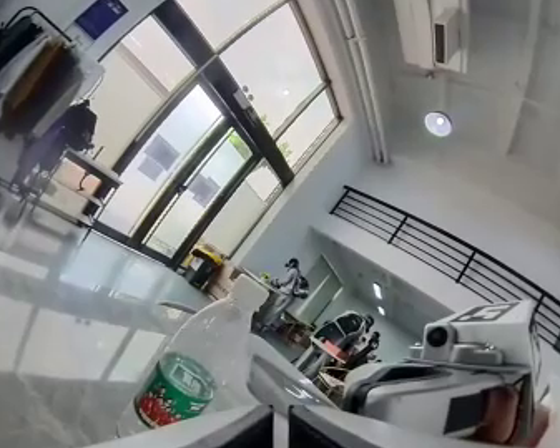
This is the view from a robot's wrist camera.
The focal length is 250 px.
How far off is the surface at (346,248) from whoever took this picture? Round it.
4.3 metres

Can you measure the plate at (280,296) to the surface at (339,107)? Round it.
not in frame

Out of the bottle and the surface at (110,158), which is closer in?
the bottle

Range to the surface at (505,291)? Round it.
2.8 metres

